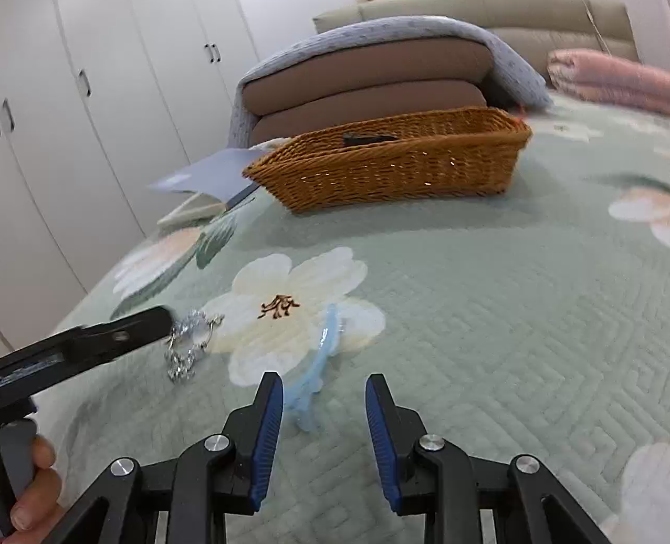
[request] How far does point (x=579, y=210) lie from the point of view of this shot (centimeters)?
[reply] about 21.5 cm
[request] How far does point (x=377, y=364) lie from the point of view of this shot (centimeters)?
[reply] about 15.2 cm
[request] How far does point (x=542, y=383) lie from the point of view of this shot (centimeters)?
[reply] about 11.4 cm
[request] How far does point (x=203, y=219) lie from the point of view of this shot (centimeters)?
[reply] about 46.4 cm
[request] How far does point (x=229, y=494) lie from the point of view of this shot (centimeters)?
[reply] about 5.7 cm
